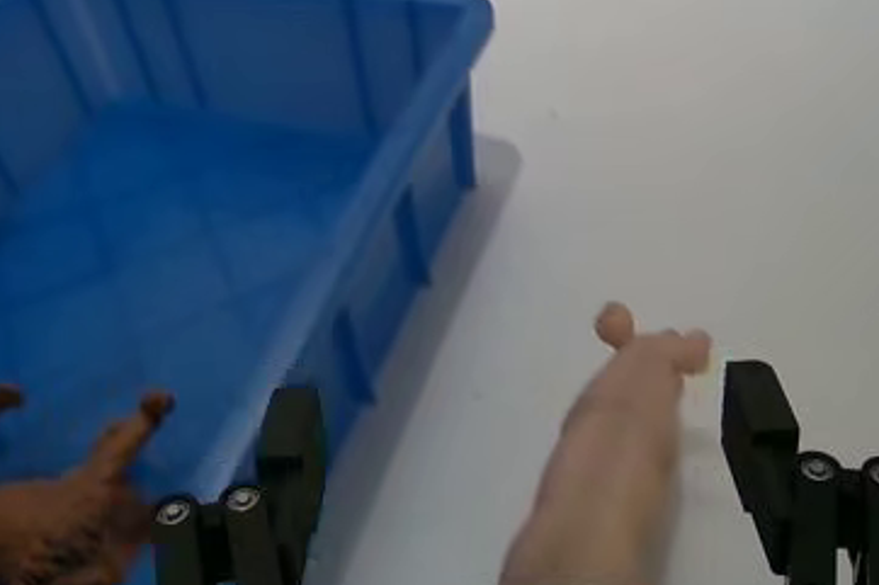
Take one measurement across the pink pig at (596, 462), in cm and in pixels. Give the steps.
Real size ≈ 2.9 cm
Endpoints: (554, 449), (672, 487)
Size in the image = sqrt((672 - 554)^2 + (487 - 449)^2) = 124 px
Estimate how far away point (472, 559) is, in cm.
25.2
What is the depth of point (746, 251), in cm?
32.4
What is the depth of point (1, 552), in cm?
22.8
